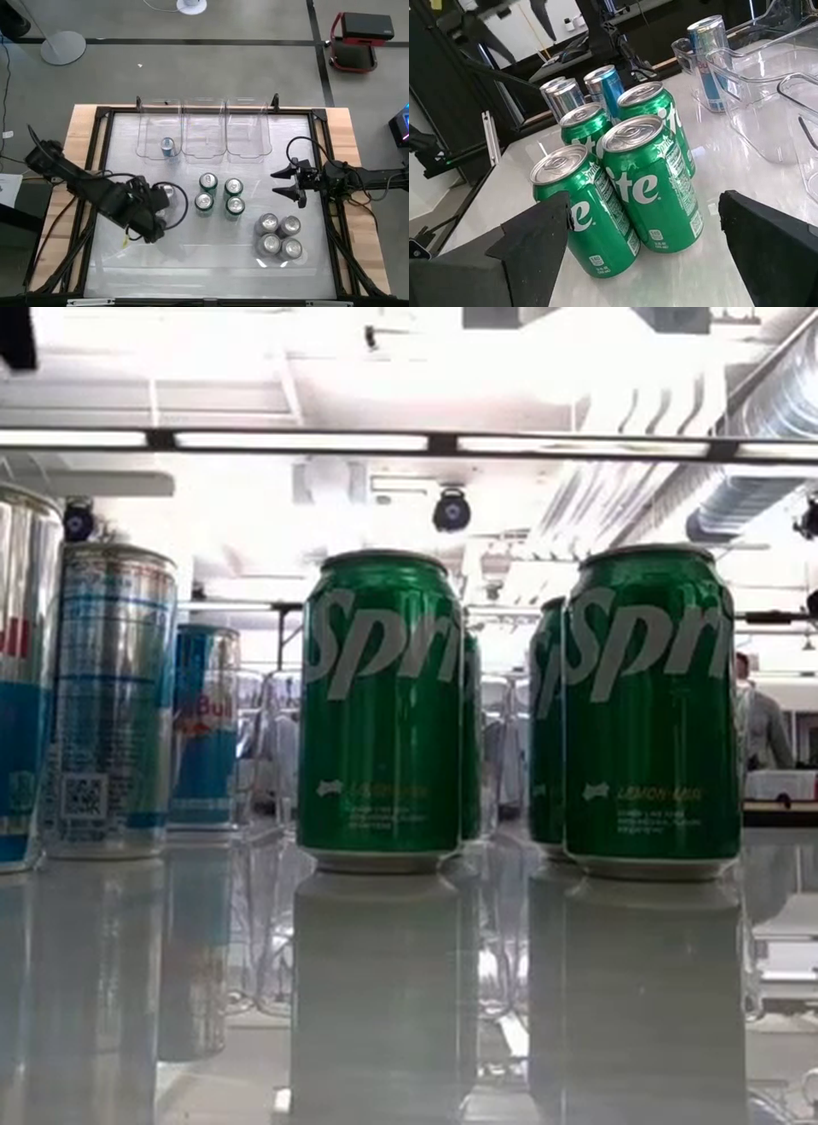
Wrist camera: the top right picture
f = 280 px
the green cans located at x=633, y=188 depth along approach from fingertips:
10.0 cm
